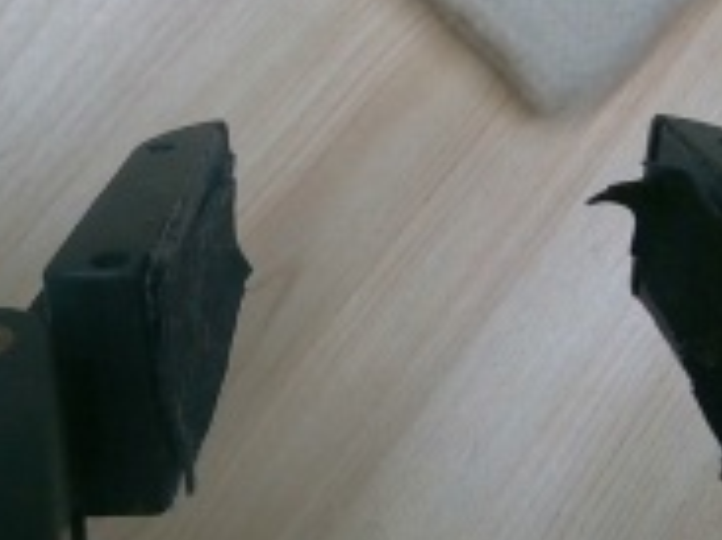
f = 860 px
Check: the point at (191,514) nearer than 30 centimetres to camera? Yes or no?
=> yes
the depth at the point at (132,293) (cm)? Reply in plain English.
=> Roughly 7.6 centimetres.
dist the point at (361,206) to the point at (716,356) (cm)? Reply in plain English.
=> Looks like 11.2 centimetres.
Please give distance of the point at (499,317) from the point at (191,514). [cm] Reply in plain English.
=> Roughly 7.9 centimetres in a straight line.
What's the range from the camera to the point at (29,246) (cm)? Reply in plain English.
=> I'd estimate 18.3 centimetres.
